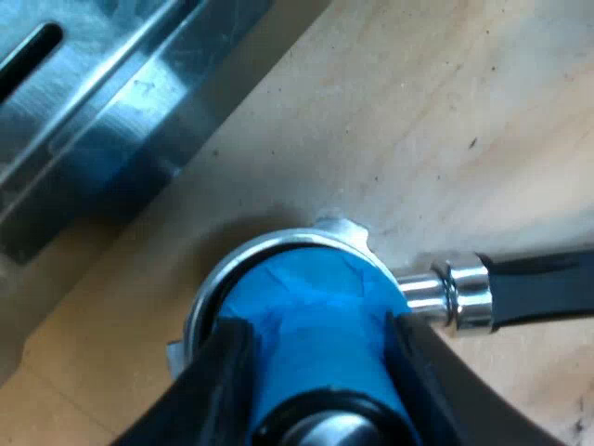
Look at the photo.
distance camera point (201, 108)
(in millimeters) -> Roughly 141 millimeters
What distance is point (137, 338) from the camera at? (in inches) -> Roughly 7 inches
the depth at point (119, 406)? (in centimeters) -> Roughly 17 centimeters
